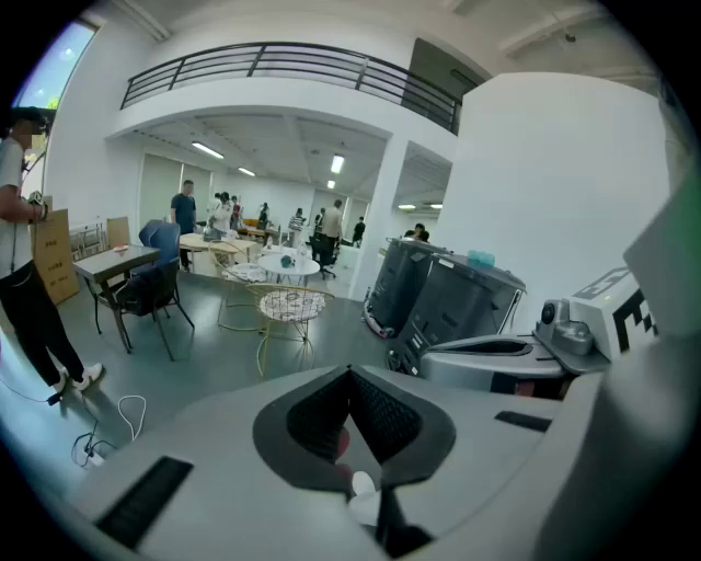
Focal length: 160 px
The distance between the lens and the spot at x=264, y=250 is 2.05 m.
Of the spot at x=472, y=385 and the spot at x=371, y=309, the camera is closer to the spot at x=472, y=385.
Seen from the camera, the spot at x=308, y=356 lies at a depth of 1.30 m.
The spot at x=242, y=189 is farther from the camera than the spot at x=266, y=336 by 3.67 m.
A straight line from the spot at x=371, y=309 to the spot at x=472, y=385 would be 1.91 m long.
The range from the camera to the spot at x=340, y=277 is 3.98 m.
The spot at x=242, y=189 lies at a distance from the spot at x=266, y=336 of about 6.28 m.
